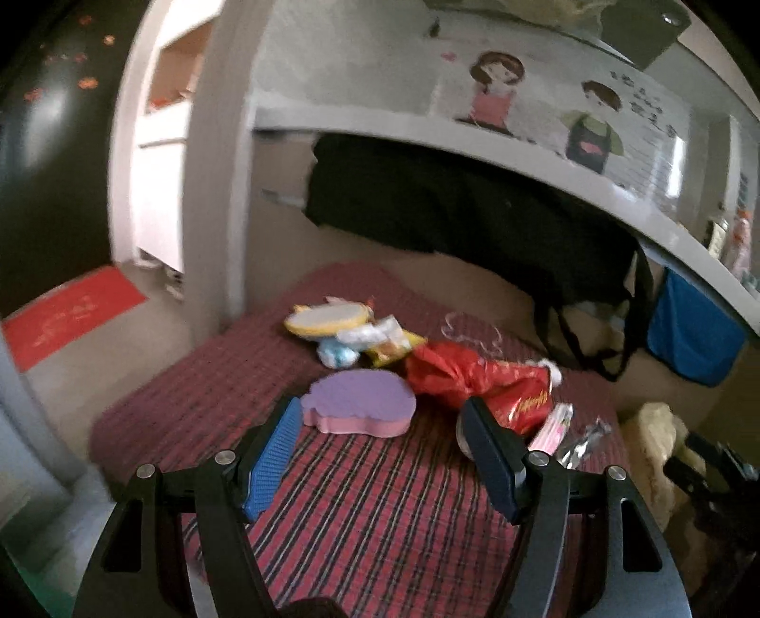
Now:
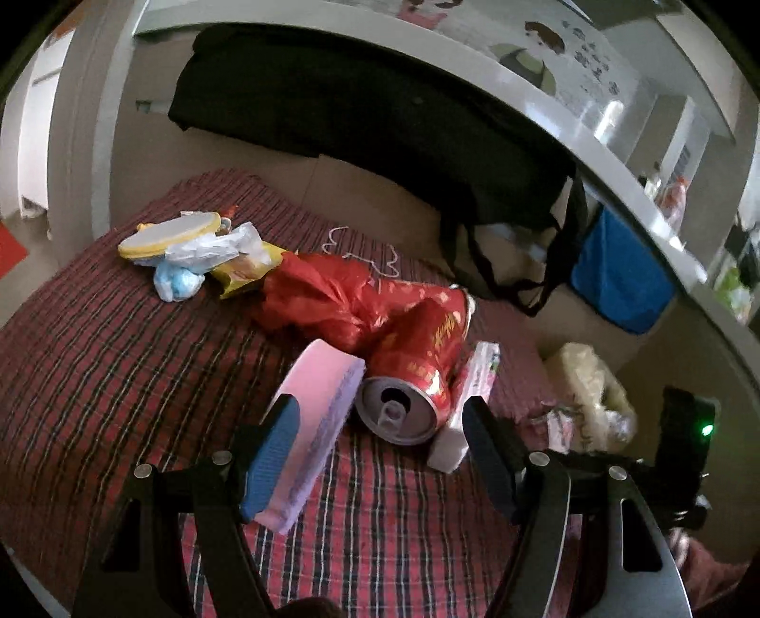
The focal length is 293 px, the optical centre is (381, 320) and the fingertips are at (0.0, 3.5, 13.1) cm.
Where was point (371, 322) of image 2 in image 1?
[479, 390]
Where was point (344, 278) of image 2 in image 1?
[460, 360]
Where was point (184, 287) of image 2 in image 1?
[345, 359]
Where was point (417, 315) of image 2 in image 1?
[512, 387]
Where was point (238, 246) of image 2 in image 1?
[387, 334]
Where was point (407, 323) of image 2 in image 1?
[505, 392]
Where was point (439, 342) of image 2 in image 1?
[526, 408]
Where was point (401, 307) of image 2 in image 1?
[501, 383]
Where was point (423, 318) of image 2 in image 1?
[516, 389]
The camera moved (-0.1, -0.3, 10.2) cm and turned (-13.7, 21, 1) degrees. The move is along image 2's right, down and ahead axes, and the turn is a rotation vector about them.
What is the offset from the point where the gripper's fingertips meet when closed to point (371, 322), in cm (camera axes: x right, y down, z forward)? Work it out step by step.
Match in image 1: (479, 390)
Lens distortion: small
Without the rotation = (479, 390) rotated by (13.7, -21, -1) degrees = (367, 316)
Disparity in y = 316 - 322 = -6 px, too small to triangulate
Depth by eye ~ 18.8 cm
Right of the camera = (x - centre x) * depth / focal length = (371 - 381) * 18.8 / 293 = -0.6 cm
Down from the camera = (y - centre y) * depth / focal length = (322 - 320) * 18.8 / 293 = 0.1 cm
From the fingertips = (right, down, depth) - fingertips = (-0.6, 0.1, 18.8) - (0.0, 3.5, 13.1) = (-0.6, -3.4, 5.7) cm
If I closed now, would that point be between the fingertips? no
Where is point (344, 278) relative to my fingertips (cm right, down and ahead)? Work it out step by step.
Match in image 1: (460, 360)
Lens distortion: too large to triangulate
Depth by eye ~ 19.9 cm
Right of the camera = (x - centre x) * depth / focal length = (344 - 381) * 19.9 / 293 = -2.5 cm
Down from the camera = (y - centre y) * depth / focal length = (278 - 320) * 19.9 / 293 = -2.9 cm
From the fingertips = (right, down, depth) - fingertips = (-2.5, -2.9, 19.9) - (0.0, 3.5, 13.1) = (-2.5, -6.4, 6.8) cm
If I closed now, would that point be between the fingertips? no
